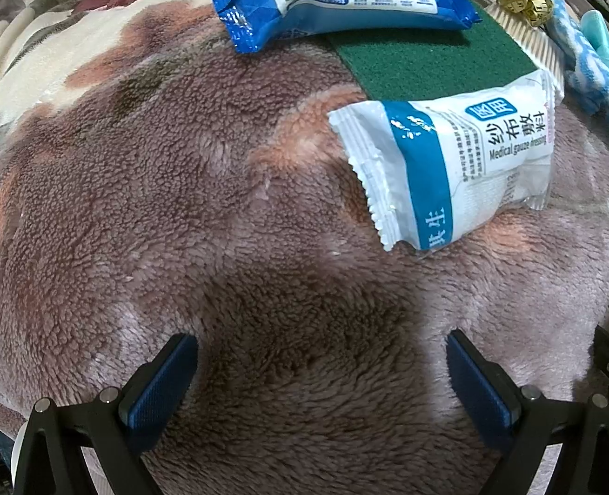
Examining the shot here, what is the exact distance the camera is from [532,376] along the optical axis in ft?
0.23

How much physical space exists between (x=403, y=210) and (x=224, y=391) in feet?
0.29

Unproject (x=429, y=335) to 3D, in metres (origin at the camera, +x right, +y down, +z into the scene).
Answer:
(0.042, 0.030, 0.087)

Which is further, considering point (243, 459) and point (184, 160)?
point (184, 160)

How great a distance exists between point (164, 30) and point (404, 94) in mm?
175

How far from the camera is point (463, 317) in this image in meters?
0.09

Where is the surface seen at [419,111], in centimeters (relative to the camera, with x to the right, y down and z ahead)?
(3.4, -4.2, 7.5)

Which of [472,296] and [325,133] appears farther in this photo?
[325,133]

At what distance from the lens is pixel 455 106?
0.243ft

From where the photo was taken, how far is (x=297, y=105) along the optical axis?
0.11 meters

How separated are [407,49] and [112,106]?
153mm

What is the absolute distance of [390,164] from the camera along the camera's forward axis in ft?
0.27

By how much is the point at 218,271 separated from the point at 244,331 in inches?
0.87

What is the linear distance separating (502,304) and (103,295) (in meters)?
0.15

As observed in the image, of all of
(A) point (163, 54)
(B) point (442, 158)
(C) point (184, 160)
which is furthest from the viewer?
(A) point (163, 54)

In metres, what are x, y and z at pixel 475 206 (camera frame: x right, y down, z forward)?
(0.058, -0.014, 0.085)

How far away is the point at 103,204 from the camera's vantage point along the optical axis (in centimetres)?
9.9

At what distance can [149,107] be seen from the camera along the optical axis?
11.2 centimetres

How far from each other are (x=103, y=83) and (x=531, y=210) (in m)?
0.25

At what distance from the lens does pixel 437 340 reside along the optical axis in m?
0.09

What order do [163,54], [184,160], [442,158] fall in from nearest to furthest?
[442,158] → [184,160] → [163,54]

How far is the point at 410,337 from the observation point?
0.09 metres
